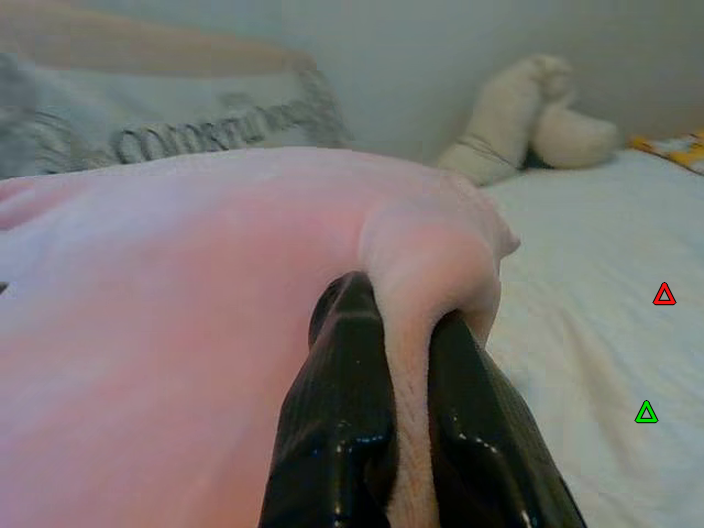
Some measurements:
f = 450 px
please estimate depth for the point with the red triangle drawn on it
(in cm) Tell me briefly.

Maybe 52.7 cm.

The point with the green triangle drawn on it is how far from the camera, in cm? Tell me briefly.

About 37.0 cm from the camera.

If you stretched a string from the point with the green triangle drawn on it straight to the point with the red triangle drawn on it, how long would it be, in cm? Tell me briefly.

21.9 cm

